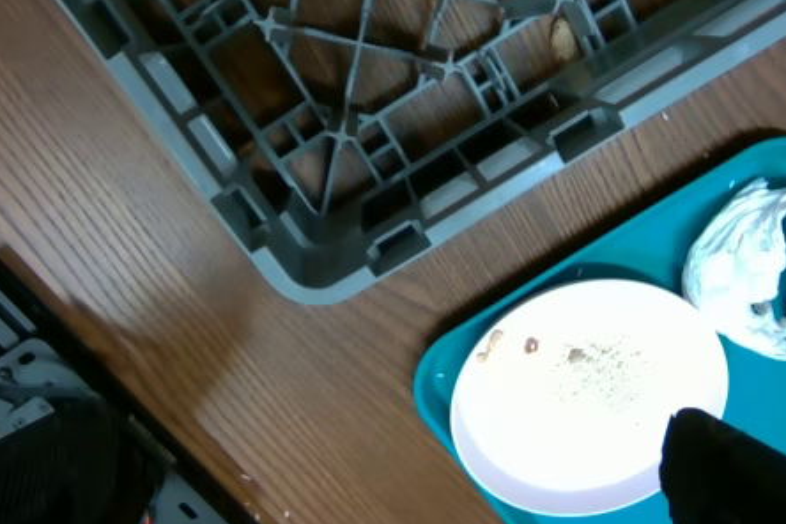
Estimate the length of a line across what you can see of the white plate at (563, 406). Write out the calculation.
Real span ≈ 18.4 cm
Opposite edges: (499, 496), (672, 294)
Apparent span = √((672 − 499)² + (496 − 294)²) = 266 px
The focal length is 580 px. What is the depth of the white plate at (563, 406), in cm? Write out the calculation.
Distance from the camera = focal length × real span ÷ apparent span = 580 × 18.4 ÷ 266 = 40.1 cm
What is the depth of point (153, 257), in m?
0.356
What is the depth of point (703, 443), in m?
0.084
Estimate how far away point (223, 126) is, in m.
0.320
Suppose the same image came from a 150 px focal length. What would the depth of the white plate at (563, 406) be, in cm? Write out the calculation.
Distance from the camera = focal length × real span ÷ apparent span = 150 × 18.4 ÷ 266 = 10.4 cm
